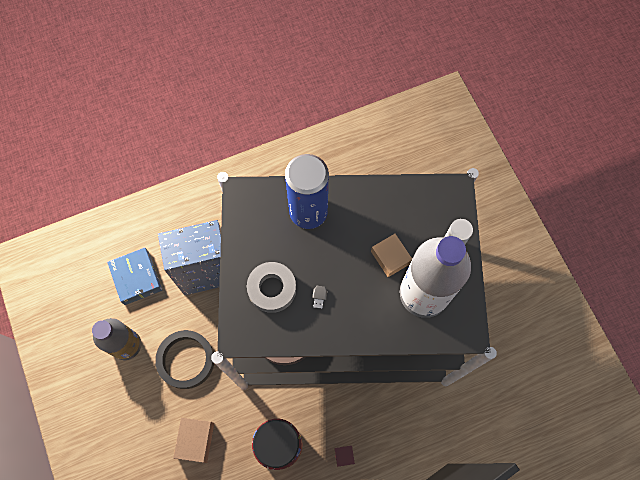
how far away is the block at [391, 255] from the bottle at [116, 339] That's roughly 19.3 in.
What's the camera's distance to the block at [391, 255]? That's 35.3 in.
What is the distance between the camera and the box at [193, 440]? 44.0 in from the camera.
